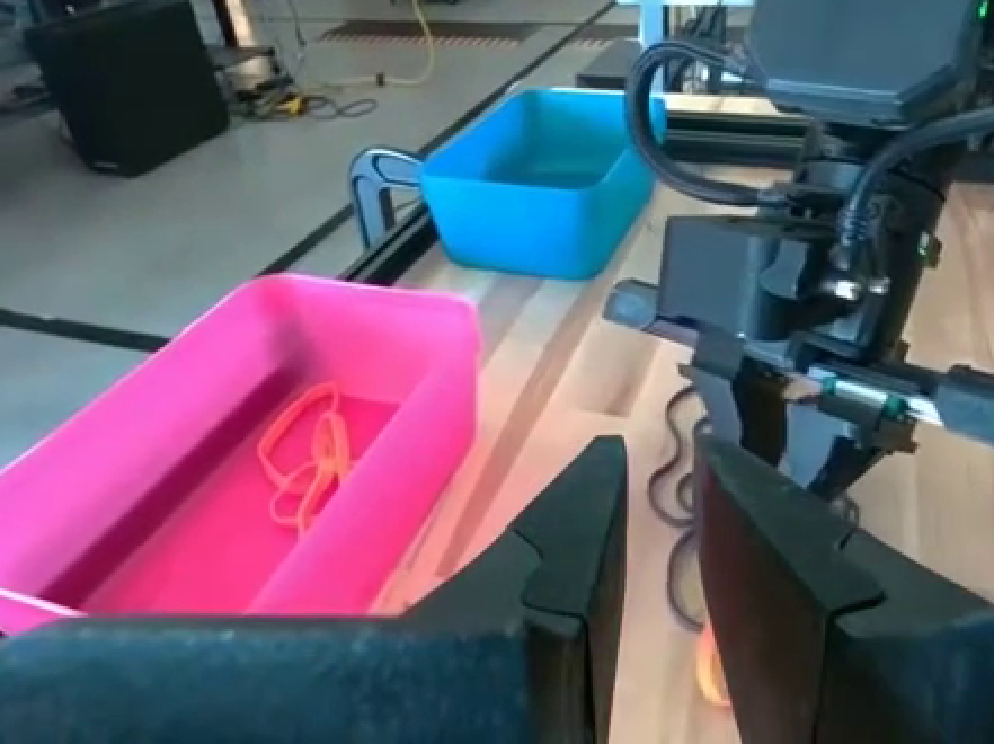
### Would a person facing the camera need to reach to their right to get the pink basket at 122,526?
yes

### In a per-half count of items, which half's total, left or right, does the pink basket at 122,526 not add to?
right

